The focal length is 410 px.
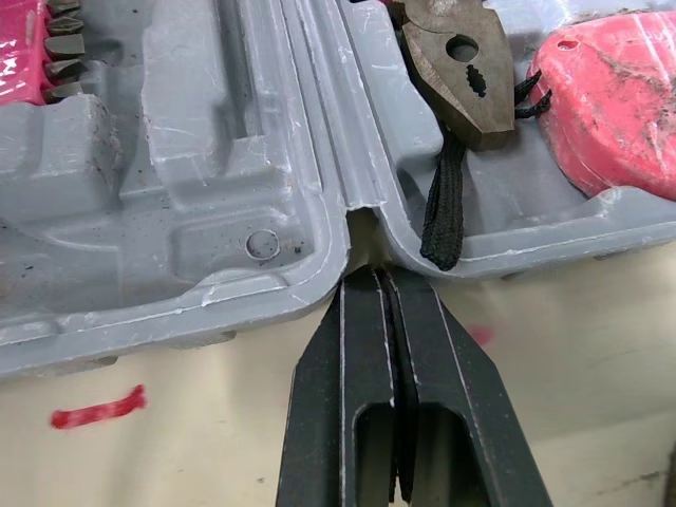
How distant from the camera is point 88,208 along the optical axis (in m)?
0.097

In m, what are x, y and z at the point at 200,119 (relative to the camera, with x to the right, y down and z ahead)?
(-0.033, -0.032, 0.100)

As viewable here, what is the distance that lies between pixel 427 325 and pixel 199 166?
2.51 inches

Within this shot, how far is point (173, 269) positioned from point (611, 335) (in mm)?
104

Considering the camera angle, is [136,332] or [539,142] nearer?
[136,332]

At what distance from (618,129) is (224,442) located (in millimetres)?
116

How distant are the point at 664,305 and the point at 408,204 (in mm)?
68

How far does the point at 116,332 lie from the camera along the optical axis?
0.251 feet

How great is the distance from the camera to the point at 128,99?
0.353ft

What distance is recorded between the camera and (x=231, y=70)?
11.0 centimetres

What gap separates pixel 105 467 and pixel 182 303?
41mm

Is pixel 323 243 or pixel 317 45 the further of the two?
pixel 317 45

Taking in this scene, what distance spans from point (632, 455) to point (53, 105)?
0.156 m

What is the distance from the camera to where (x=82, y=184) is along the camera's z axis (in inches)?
3.72

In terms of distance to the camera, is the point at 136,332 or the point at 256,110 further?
the point at 256,110

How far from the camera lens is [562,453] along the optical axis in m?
0.089

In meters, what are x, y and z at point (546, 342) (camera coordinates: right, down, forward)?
(0.049, 0.021, 0.096)

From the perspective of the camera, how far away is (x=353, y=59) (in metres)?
0.104

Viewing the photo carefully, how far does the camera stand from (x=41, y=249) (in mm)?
95

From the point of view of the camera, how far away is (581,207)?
100mm

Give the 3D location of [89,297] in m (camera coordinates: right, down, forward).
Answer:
(-0.055, 0.010, 0.092)
